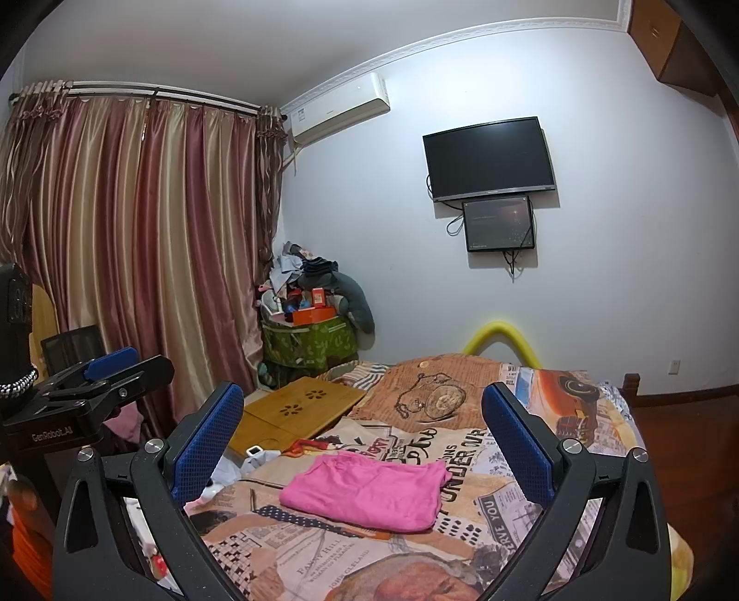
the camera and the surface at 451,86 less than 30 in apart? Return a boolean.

false

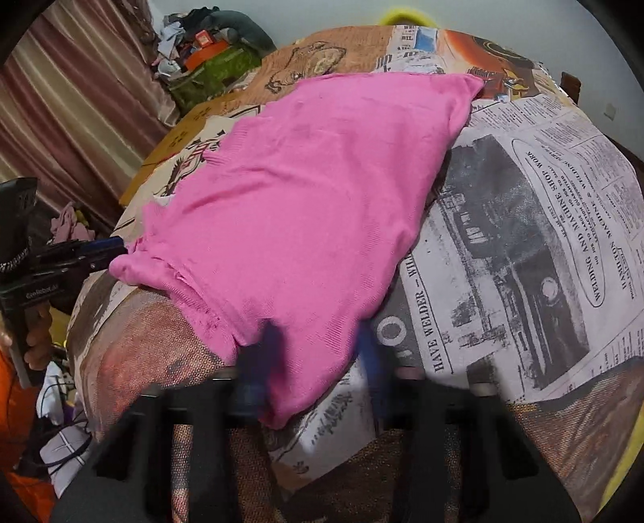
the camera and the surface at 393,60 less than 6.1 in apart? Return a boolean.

false

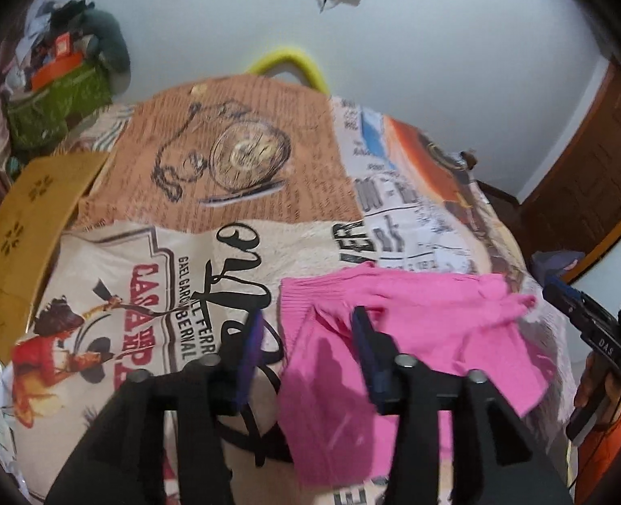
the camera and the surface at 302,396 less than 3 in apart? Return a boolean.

false

